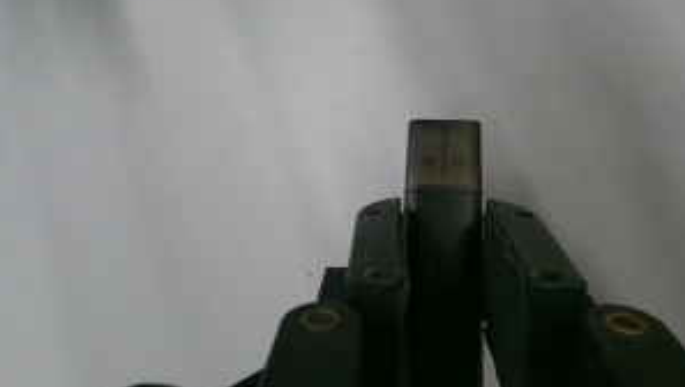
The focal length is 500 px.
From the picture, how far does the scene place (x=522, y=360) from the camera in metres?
0.068

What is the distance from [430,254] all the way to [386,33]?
101 millimetres

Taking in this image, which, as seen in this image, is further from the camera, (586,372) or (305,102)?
(305,102)

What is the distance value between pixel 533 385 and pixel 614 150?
102 millimetres

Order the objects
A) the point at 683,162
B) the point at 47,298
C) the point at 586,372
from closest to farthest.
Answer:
the point at 586,372 < the point at 683,162 < the point at 47,298

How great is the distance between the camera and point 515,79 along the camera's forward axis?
0.506ft

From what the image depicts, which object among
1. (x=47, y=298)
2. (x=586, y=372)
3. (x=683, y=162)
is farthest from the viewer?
(x=47, y=298)

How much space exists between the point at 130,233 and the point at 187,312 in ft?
0.104

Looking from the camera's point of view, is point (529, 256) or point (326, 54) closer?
point (529, 256)

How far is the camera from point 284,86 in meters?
0.167

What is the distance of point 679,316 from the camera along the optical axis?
0.131 m

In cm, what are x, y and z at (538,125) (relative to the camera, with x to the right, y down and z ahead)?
(6.0, -2.1, 15.0)

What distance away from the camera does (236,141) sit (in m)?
0.166

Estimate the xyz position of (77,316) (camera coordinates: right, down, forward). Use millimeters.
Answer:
(-81, 38, 161)

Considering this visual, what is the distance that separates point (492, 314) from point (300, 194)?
0.286 feet

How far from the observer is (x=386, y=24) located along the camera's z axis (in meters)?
0.166

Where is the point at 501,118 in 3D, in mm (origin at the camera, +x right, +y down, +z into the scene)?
(50, -23, 152)

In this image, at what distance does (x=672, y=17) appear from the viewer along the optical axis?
15.0 cm

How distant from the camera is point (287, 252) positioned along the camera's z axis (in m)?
0.154

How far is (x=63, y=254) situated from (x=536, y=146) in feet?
0.498

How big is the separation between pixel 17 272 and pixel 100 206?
0.108 feet

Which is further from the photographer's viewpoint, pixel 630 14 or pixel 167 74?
pixel 167 74

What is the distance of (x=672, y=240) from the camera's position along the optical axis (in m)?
0.135
